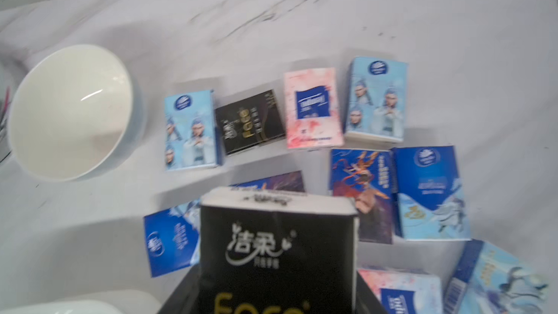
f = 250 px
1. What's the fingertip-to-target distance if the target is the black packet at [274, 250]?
about 3.3 cm
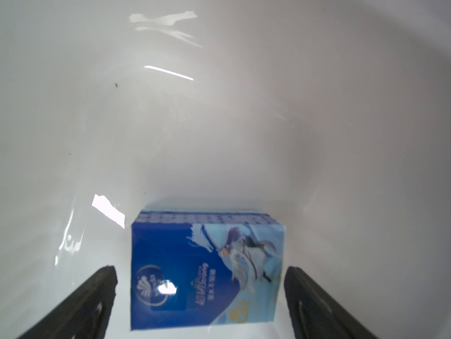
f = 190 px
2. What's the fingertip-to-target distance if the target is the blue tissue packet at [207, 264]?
about 0.8 cm
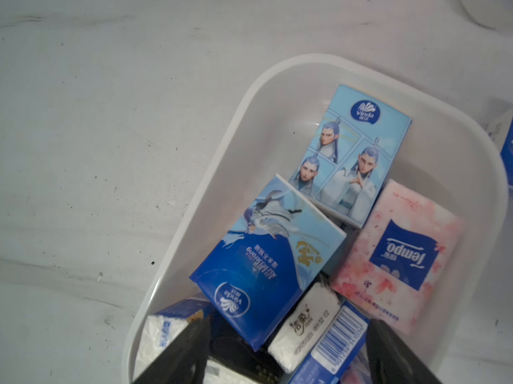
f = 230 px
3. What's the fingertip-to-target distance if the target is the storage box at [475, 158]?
about 13.8 cm
